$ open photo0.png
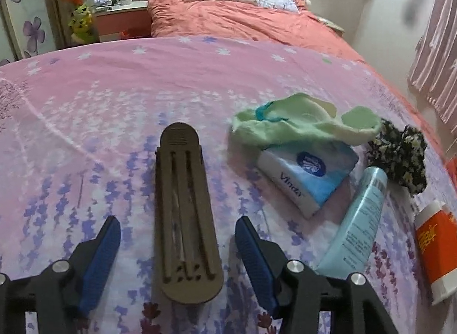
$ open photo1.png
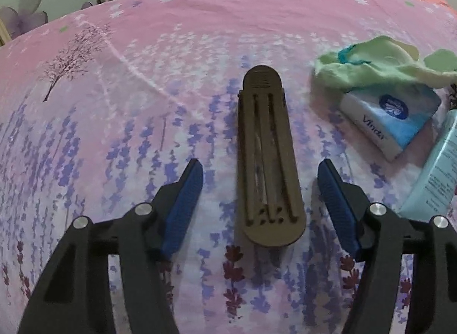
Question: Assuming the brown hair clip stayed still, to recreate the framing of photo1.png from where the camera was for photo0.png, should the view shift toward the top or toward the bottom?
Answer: Toward the bottom.

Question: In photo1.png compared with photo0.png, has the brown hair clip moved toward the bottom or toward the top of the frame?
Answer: Toward the top.

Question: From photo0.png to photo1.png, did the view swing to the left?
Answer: Yes.

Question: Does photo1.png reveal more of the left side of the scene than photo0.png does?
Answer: Yes.

